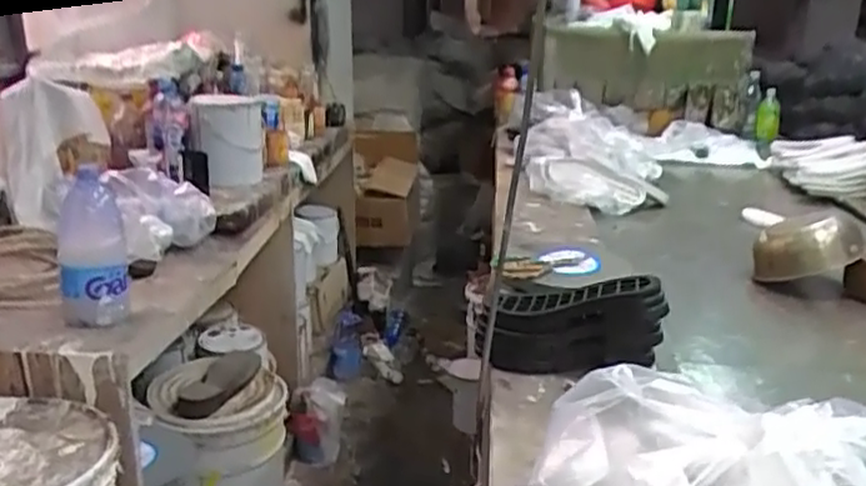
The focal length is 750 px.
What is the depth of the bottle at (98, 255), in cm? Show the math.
Opposite edges: (87, 164), (97, 327)
Actual span ≈ 23.4 cm
Span in pixels = √((97 - 87)² + (327 - 164)²) = 163 px
Depth = focal length × actual span / span in pixels = 750 × 23.4 / 163 = 107.7 cm
